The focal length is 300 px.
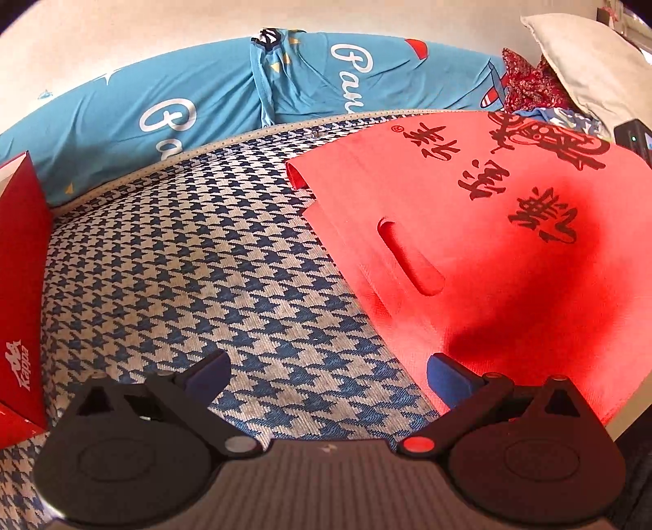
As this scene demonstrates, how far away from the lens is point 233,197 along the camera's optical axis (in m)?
0.315

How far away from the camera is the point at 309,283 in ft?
0.795

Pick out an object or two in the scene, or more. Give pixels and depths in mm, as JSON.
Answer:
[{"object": "houndstooth bed cover", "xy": [195, 264], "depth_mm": 252}]

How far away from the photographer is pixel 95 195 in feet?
1.050

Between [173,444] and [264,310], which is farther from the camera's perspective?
[264,310]

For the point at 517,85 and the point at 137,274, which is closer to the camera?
the point at 137,274

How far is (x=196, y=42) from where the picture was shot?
0.343 meters

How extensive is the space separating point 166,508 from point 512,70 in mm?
981

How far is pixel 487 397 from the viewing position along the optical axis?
77mm

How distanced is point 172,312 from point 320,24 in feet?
1.820

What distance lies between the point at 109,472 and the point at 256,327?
176 mm

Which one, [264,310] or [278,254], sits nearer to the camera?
[264,310]

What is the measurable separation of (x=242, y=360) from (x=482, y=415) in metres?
0.164

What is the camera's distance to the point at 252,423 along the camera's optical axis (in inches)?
6.56

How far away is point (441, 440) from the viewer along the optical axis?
0.199ft

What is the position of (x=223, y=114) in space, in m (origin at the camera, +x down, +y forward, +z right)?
(-0.247, 0.376, -0.154)

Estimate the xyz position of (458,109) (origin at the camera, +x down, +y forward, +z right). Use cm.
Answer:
(-40.1, 56.9, 29.8)

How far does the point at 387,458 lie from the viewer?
56 mm
